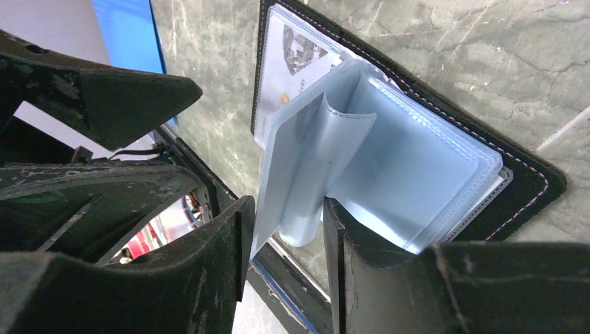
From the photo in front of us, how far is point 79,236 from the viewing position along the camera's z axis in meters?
0.13

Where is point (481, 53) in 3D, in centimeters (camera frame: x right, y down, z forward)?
(5.9, -3.7, 9.8)

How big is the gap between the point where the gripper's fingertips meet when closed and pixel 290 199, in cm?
0.4

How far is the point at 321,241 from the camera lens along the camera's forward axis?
217 millimetres

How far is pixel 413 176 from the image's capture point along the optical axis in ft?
0.40

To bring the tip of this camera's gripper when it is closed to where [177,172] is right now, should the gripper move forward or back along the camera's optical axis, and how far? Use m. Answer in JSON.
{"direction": "back", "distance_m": 0.026}

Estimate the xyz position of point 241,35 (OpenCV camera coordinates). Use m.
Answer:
(-0.040, -0.089, 0.205)

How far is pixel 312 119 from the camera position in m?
0.12

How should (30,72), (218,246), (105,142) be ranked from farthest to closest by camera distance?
(105,142) → (30,72) → (218,246)

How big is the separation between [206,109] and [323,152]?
0.21 meters

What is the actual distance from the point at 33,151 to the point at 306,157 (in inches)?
6.35

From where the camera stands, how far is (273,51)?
0.17m

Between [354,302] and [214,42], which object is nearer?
[354,302]

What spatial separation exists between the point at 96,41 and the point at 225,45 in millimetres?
442

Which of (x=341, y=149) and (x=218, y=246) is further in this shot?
(x=341, y=149)

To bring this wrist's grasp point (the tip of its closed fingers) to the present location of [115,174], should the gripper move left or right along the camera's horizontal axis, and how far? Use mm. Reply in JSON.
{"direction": "left", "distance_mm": 66}

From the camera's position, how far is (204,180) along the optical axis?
14.33 inches

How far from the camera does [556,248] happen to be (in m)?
0.03

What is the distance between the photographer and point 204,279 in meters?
0.07

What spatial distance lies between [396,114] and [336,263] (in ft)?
0.20

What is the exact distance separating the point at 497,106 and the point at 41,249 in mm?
184

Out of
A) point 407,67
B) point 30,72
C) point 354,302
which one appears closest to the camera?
point 354,302

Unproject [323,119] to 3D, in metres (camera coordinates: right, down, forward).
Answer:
(0.009, -0.018, 0.118)

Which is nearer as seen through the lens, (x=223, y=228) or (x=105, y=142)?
(x=223, y=228)

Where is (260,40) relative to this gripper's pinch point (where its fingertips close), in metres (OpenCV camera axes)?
(-0.018, -0.094, 0.033)

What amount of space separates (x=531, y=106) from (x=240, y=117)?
19.9 cm

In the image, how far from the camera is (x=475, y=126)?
10.6 centimetres
